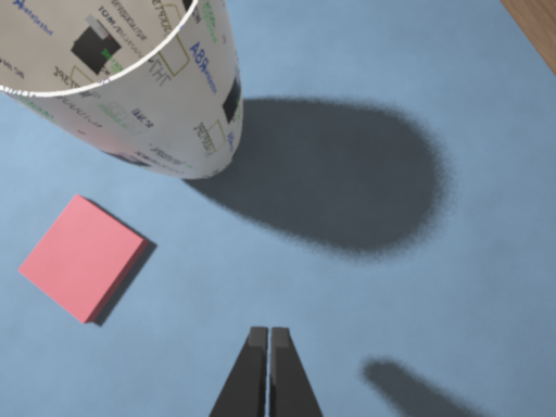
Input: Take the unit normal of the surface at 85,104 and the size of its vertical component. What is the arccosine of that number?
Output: 90°.
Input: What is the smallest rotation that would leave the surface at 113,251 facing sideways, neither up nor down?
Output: 90°.
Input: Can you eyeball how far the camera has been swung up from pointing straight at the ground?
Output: 16°.
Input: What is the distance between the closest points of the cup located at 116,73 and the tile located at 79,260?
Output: 0.042 m.
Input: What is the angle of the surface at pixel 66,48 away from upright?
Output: 4°.
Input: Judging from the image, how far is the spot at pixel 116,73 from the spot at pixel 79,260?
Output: 0.116 m.
